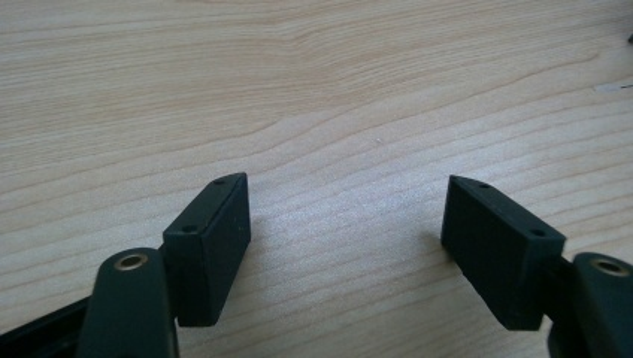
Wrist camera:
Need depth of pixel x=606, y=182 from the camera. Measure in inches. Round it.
5 inches

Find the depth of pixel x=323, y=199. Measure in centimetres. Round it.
12 centimetres

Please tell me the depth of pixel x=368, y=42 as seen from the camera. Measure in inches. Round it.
6 inches

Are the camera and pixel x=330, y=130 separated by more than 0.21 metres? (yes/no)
No

